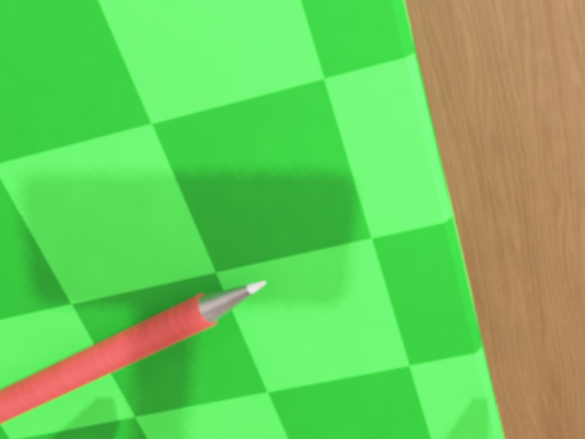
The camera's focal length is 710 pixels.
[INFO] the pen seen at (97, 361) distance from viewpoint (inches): 7
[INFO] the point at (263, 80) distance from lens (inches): 6
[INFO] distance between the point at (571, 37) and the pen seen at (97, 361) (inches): 36
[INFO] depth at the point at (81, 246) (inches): 7
